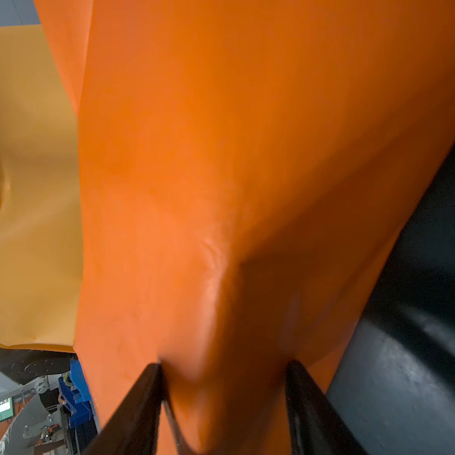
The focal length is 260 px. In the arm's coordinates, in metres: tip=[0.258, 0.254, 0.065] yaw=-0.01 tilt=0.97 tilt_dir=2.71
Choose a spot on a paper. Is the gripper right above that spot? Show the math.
Paper: pixel (202, 162)
Spot straight below the gripper: (215, 376)
Offset right in the image ≈ 0.023 m, ignoring height (the point only appears left of the landing spot because of the viewpoint)
Offset up in the image ≈ 0.067 m
Image right, in the arm's axes = (cos(yaw), sin(yaw)) = (cos(-0.01), sin(-0.01)) = (1.000, -0.010)
Image up, in the arm's axes = (-sin(yaw), cos(yaw)) = (0.010, 1.000)
Move = offset right × image right + offset up × image up = 0.023 × (1.000, -0.010) + 0.067 × (0.010, 1.000) = (0.024, 0.067) m
Target = tip + move = (0.258, 0.254) + (0.024, 0.067) = (0.282, 0.321) m
Distance to move = √(0.024² + 0.067²) = 0.071 m
Lined up (within 0.02 m)? 0.071 ≥ 0.02, so no
